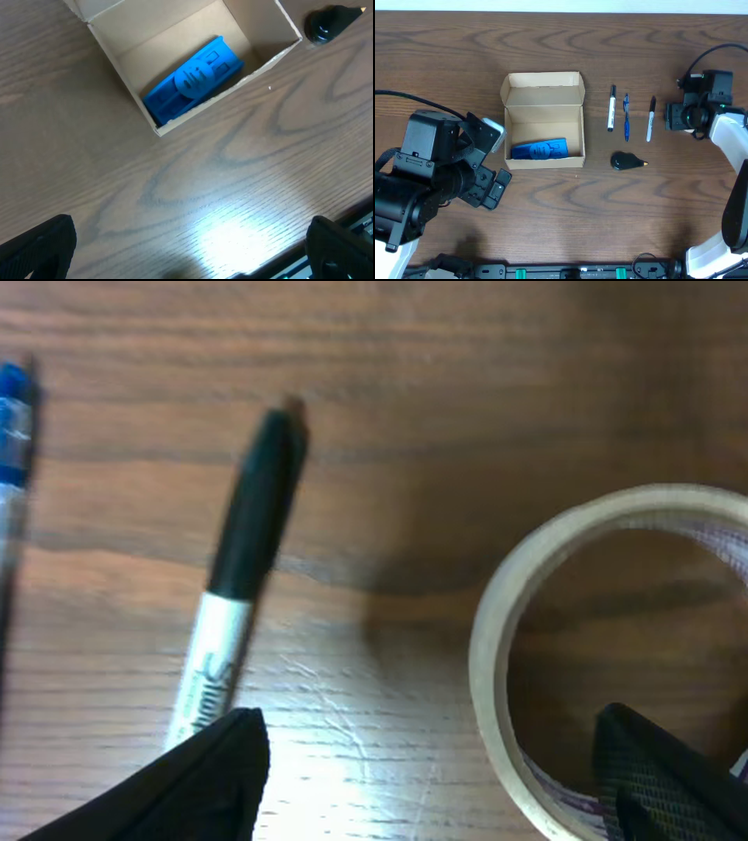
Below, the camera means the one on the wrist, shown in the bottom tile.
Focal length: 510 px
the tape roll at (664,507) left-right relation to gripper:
right
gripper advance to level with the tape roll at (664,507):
0.037 metres
